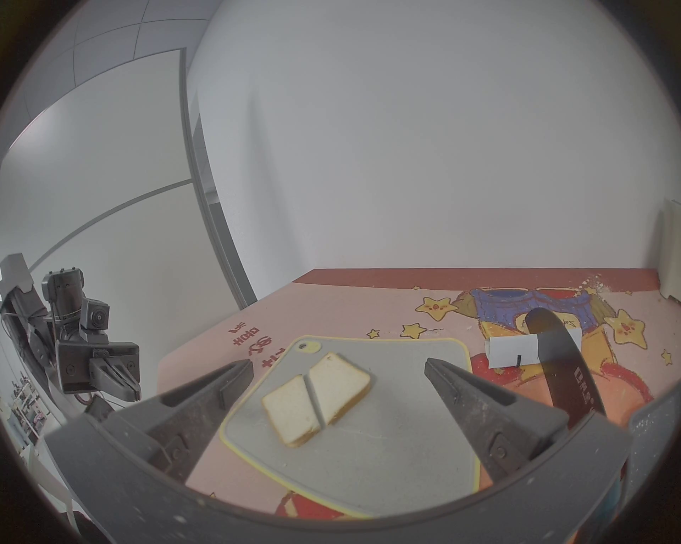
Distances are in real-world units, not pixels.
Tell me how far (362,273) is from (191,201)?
53.3 cm

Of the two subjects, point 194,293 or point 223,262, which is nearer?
point 194,293

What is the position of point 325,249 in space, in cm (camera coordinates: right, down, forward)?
(-4.8, -7.5, 64.5)

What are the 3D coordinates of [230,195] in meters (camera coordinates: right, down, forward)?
(-0.697, -0.486, 1.022)

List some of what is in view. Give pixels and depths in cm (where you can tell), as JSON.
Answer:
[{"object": "small white holder", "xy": [510, 350]}, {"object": "bread halves", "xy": [338, 386], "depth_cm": 17.9}, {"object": "dark knife", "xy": [565, 368]}]

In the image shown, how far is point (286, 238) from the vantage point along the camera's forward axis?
782mm

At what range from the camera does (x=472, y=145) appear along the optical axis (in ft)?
0.863

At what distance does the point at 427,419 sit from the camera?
0.125m

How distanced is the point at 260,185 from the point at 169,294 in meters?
0.597

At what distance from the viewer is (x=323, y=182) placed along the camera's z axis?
1.748ft

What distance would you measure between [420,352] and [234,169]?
1.174 meters

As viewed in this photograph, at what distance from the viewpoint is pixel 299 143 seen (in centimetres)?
53.0

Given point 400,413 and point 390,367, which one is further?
point 390,367

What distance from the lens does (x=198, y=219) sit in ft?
1.403

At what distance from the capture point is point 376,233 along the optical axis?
491 millimetres

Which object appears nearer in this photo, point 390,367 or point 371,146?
point 390,367

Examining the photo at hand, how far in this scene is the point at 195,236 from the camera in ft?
1.392

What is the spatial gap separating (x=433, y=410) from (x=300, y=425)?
0.411ft
